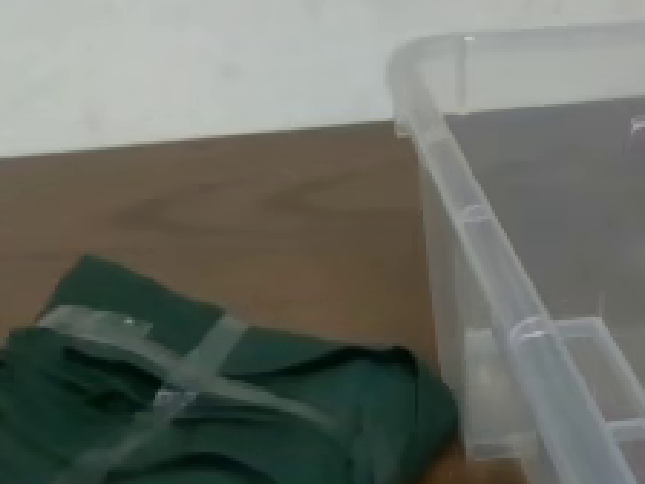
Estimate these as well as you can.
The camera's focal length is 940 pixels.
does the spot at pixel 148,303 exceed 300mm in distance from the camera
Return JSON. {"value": true}
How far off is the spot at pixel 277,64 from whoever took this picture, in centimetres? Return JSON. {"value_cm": 59.5}
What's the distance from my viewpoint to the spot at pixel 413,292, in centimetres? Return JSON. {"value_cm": 44.7}
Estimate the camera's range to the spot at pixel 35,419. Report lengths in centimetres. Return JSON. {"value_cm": 31.2}
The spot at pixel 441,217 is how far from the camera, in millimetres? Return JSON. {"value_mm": 255}
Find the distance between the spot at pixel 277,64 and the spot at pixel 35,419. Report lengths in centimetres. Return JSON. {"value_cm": 33.6}
